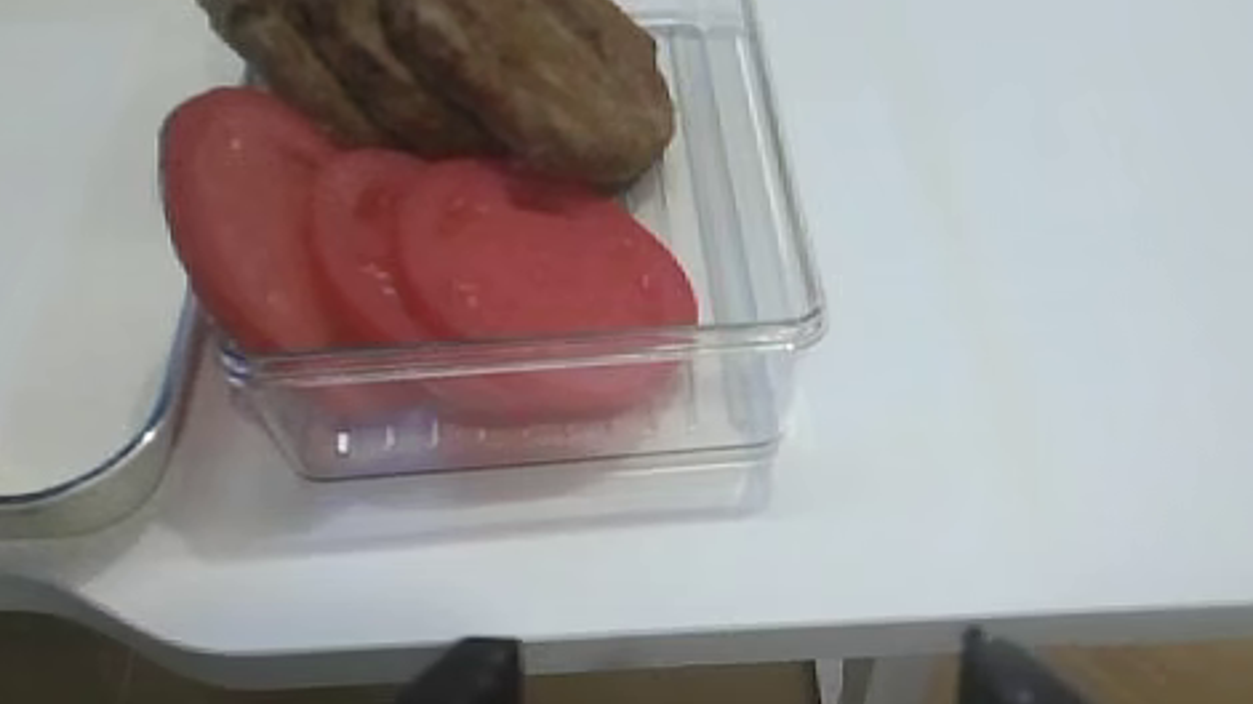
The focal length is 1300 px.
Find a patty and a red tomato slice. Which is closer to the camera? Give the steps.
Patty: at (497, 25), depth ≈ 34.8 cm
Red tomato slice: at (241, 158), depth ≈ 29.6 cm
Compare the depths: 29.6 < 34.8
Answer: red tomato slice
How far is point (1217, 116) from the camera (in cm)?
42.5
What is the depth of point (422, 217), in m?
0.316
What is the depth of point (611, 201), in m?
0.380
